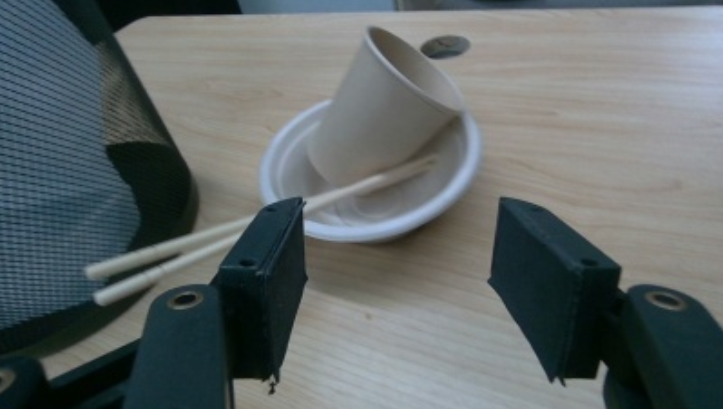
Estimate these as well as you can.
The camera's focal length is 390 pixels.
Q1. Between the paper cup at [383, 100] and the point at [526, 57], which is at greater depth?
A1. the point at [526, 57]

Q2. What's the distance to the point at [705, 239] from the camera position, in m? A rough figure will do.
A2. 0.21 meters

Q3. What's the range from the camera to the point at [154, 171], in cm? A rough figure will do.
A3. 27 centimeters

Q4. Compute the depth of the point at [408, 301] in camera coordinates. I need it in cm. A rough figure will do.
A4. 22 centimeters

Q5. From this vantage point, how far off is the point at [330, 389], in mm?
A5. 195 millimeters

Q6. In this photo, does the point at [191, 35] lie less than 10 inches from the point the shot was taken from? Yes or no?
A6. no

